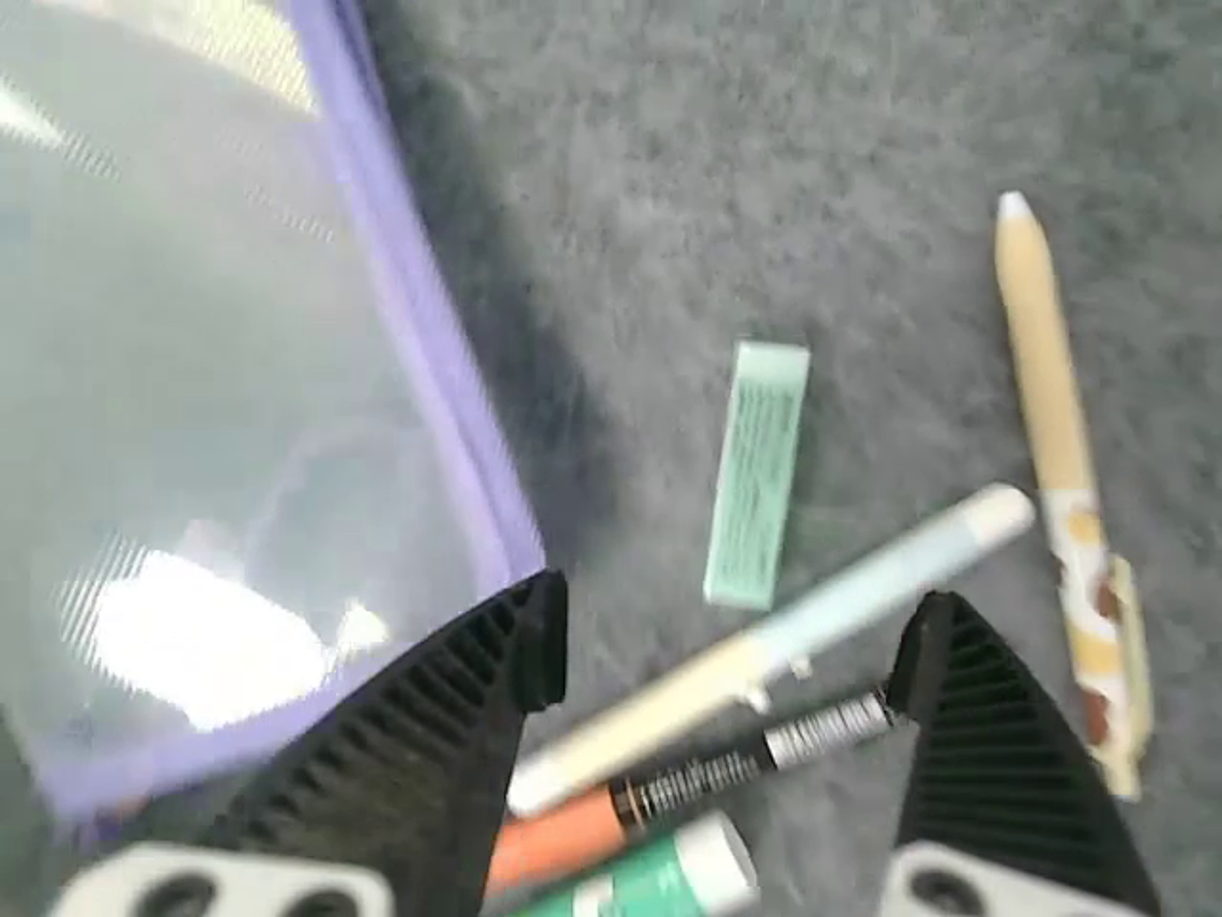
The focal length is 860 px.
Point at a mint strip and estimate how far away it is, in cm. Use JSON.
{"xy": [758, 472], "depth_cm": 19.1}
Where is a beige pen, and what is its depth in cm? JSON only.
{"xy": [1051, 402], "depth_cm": 19.7}
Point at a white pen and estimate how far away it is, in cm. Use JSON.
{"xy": [841, 602], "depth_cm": 19.9}
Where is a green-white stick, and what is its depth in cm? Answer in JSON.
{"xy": [659, 870], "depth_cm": 20.5}
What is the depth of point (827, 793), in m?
0.21
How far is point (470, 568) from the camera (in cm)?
21.3
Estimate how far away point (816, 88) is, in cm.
20.2
